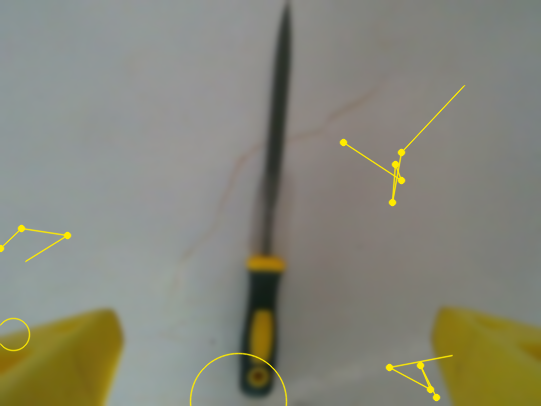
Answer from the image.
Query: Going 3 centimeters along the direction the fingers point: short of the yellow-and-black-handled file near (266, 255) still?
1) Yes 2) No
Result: 1
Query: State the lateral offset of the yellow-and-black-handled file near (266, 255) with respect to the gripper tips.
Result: 0.4 centimeters to the left.
